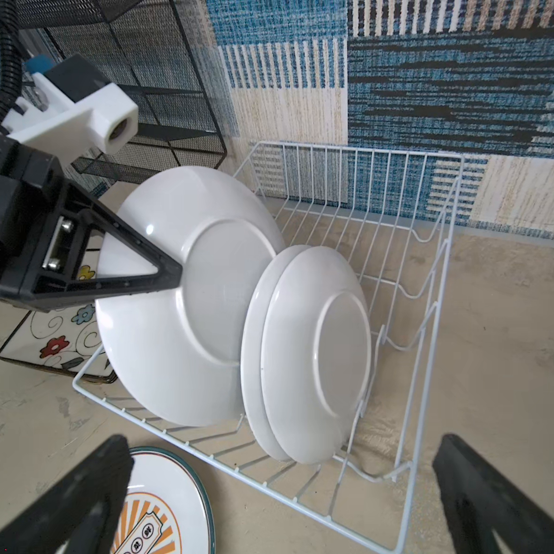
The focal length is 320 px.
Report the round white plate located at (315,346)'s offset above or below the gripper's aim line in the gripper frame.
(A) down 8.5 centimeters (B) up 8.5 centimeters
(A)
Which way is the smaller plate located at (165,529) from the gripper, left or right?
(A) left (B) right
(A)
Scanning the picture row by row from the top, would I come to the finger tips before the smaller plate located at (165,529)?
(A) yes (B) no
(A)
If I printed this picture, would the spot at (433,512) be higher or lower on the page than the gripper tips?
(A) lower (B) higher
(A)
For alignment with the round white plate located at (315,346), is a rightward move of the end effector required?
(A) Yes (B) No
(A)
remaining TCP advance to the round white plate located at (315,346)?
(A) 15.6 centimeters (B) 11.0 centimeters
(A)
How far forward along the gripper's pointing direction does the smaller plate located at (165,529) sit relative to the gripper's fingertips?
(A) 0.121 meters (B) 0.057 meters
(A)
